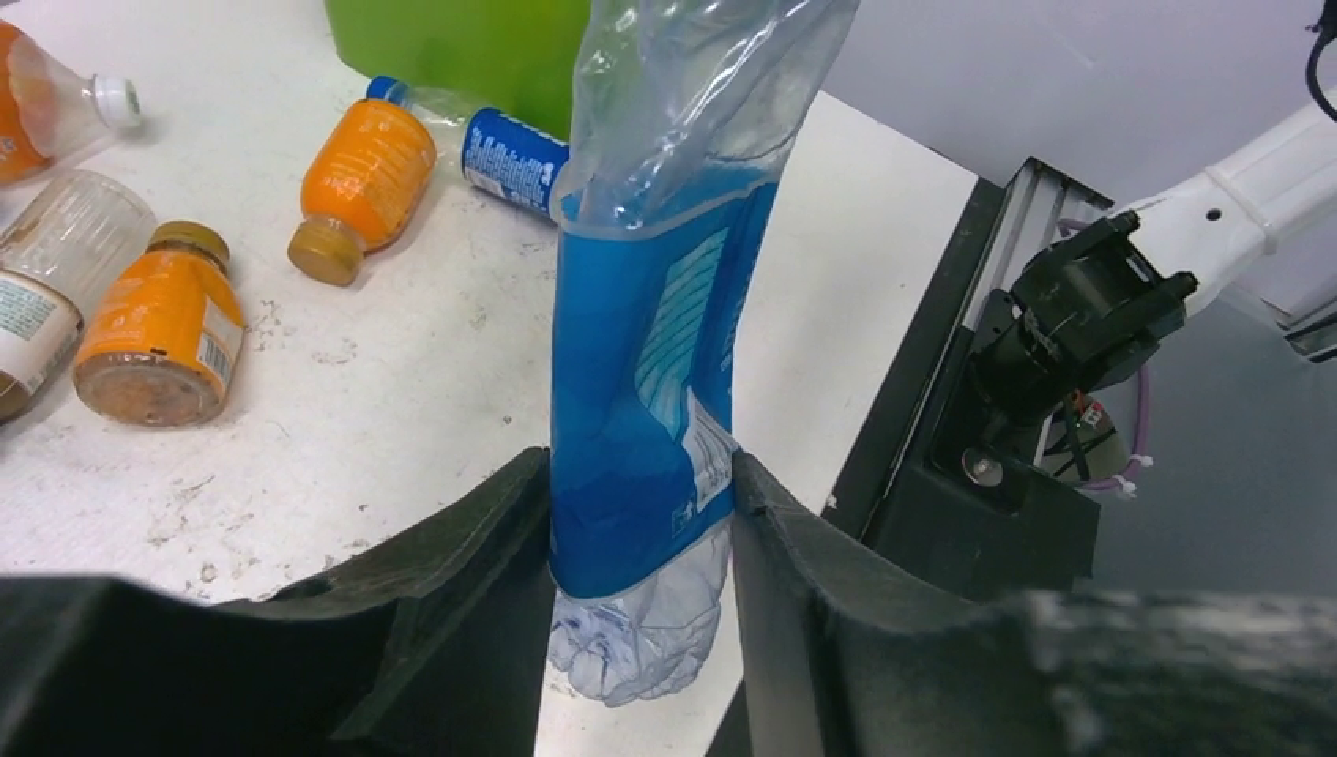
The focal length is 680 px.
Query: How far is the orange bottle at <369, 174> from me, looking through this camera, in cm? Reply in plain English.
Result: The camera sees the orange bottle at <369, 174> at a depth of 42.3 cm.
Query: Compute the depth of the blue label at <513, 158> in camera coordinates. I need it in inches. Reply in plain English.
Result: From where the picture was taken, the blue label at <513, 158> is about 18.1 in away.
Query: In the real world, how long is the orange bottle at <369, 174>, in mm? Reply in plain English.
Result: The longest visible dimension of the orange bottle at <369, 174> is 123 mm.
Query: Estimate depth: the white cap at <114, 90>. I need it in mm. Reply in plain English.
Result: The distance from the camera to the white cap at <114, 90> is 433 mm.
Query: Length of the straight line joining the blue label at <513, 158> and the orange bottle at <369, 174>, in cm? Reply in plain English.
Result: The actual distance between the blue label at <513, 158> and the orange bottle at <369, 174> is close to 9.2 cm.
